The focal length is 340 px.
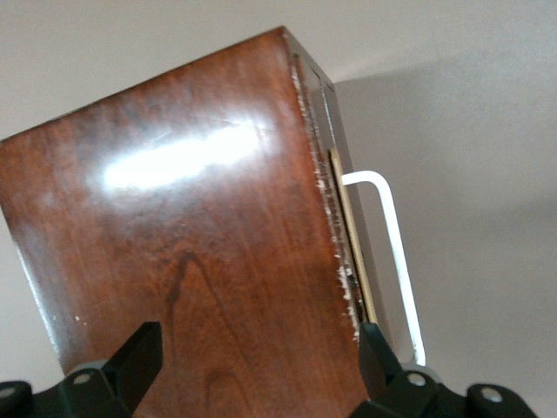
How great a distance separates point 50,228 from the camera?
258 mm

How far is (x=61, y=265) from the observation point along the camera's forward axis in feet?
0.865

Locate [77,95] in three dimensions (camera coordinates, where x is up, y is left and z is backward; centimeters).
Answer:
(16.8, 29.1, -47.9)

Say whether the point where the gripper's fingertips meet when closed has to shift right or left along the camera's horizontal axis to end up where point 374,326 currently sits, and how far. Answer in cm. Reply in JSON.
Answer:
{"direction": "right", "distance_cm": 5.0}

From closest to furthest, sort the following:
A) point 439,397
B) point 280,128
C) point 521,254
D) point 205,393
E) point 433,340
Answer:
point 439,397, point 280,128, point 205,393, point 521,254, point 433,340

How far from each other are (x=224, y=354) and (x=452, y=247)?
28.2 centimetres

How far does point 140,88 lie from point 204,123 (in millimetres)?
50

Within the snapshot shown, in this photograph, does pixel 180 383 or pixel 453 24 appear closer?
pixel 180 383

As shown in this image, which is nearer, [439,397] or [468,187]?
[439,397]

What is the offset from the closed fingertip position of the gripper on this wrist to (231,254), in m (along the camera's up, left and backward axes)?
(0.035, 0.022, -0.054)

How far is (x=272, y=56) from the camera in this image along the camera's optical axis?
186 mm

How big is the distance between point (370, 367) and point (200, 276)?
0.436 ft

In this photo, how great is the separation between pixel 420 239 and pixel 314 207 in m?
0.242

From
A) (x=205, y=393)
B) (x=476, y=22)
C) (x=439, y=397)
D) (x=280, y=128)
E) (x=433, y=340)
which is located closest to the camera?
(x=439, y=397)

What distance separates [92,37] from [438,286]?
0.549 m

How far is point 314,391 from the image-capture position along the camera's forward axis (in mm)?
222

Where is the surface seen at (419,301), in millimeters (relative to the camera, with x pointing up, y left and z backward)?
(-107, -167, -404)

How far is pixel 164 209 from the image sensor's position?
8.87 inches

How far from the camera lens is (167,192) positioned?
22.2 centimetres

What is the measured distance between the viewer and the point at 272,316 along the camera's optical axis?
0.219 m

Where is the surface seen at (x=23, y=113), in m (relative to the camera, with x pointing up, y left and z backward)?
(0.153, 0.397, -0.514)

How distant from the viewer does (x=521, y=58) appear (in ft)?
1.077

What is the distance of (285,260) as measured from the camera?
208mm

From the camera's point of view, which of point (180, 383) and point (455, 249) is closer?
point (180, 383)

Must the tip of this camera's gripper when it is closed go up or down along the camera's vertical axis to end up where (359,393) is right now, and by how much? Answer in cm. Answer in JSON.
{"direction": "down", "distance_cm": 5.2}

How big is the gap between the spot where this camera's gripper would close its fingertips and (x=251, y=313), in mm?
59

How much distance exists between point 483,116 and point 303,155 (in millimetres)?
260
